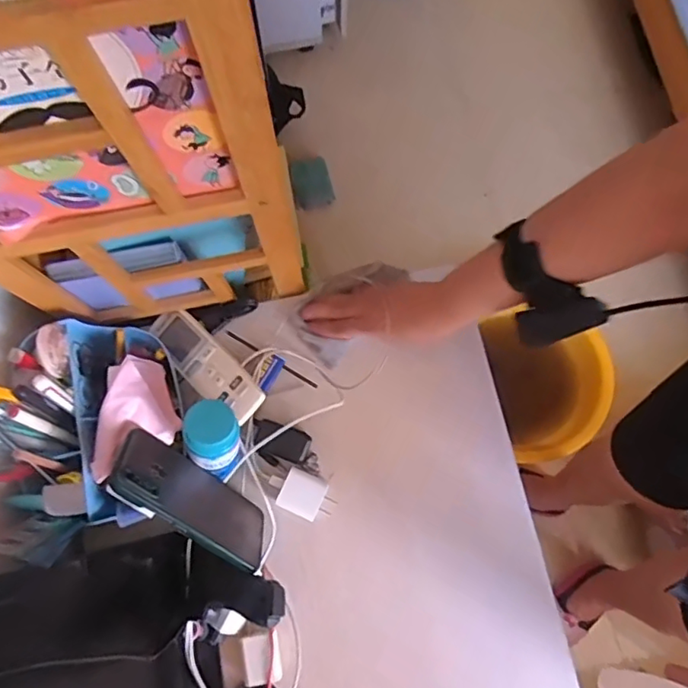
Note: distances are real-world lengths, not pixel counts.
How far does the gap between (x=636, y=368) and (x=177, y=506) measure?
1.029m

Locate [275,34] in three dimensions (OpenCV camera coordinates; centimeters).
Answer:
(-16.9, -75.7, 140.5)

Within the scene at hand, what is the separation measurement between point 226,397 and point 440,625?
0.310 m

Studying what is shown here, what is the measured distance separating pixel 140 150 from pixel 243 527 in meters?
0.358

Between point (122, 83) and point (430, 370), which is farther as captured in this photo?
point (430, 370)

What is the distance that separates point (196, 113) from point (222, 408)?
0.274 m

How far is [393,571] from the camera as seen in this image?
1.885ft

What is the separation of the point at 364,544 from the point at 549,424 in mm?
741

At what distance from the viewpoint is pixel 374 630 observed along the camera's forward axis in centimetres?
56.4

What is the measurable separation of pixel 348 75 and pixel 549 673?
1.583 meters

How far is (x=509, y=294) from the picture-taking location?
0.499 metres

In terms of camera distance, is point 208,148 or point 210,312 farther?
point 210,312

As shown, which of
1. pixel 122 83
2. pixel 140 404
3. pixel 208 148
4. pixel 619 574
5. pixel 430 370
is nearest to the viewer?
pixel 122 83

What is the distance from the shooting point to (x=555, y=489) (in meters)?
1.181

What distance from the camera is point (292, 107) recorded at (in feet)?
4.463

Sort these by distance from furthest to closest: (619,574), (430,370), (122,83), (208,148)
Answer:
(619,574), (430,370), (208,148), (122,83)

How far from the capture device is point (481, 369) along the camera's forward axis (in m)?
0.612

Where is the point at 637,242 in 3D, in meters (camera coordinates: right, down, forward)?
(0.201, -0.070, 0.394)

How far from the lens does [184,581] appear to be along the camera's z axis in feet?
1.824

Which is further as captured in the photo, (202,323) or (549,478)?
(549,478)

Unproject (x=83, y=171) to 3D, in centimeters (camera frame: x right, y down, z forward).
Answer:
(-17.1, -11.3, 37.6)

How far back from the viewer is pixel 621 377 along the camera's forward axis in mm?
1217

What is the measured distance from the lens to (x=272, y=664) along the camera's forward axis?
1.805 feet
